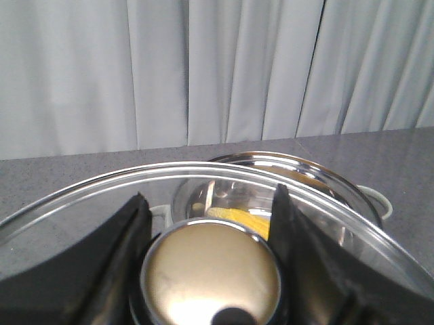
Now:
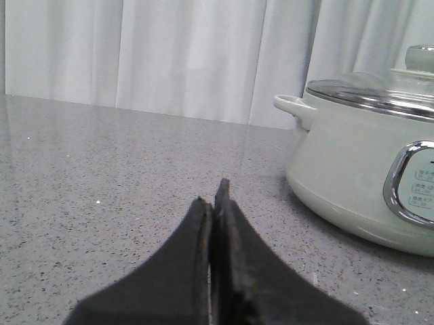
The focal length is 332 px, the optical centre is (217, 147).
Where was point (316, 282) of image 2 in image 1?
out of view
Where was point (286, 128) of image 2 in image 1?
[179, 146]
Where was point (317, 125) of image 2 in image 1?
hidden
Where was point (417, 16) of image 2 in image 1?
[287, 20]
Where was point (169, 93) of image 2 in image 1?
[37, 134]
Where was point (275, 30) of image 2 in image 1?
[145, 53]
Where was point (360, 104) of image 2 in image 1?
hidden
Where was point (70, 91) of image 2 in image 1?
out of view
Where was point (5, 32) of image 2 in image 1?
out of view
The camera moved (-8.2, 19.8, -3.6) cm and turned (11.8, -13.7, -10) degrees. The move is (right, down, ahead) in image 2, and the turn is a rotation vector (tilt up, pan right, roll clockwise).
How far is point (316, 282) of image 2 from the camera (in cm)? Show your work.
Same point in image 1: out of view, so can't triangulate
Depth by eye ≈ 26.2 cm
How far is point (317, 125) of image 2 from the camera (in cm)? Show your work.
Same point in image 1: hidden, so can't triangulate
Depth by eye ≈ 34.0 cm
